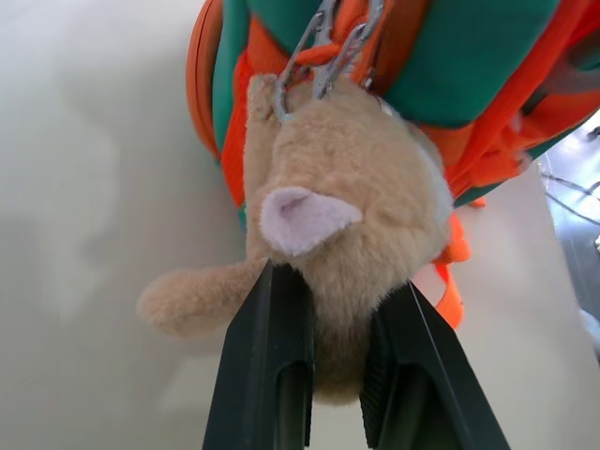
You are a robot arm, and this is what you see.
<question>does the camera sit more than 2.8 cm from the spot at pixel (392, 277)
(yes/no)</question>
<answer>yes</answer>
<question>From the camera, how far is the spot at pixel (400, 72), in centimeters?</question>
<answer>9.0 cm</answer>
<question>What's the distance from my viewpoint to the spot at pixel (438, 136), in centimeters?</question>
<answer>10.2 cm</answer>
<question>If I'm looking through this camera, how far away is the spot at pixel (303, 286), in centimeters?</question>
<answer>6.7 cm</answer>
<question>Depth difference? the spot at pixel (393, 112) vs. the spot at pixel (234, 353). Answer in centimeters.</question>
<answer>2.5 cm</answer>
<question>Measure the straight-line distance from the spot at pixel (393, 112) to the spot at pixel (392, 277). Answer in centimeters.</question>
<answer>4.1 cm</answer>
<question>Estimate how far the spot at pixel (303, 286) lies from the spot at pixel (234, 353) in the physical scene. Answer in centimeters.</question>
<answer>1.6 cm</answer>
<question>What's the distance to the spot at pixel (232, 127) from the camera position, in centimeters?</question>
<answer>12.7 cm</answer>
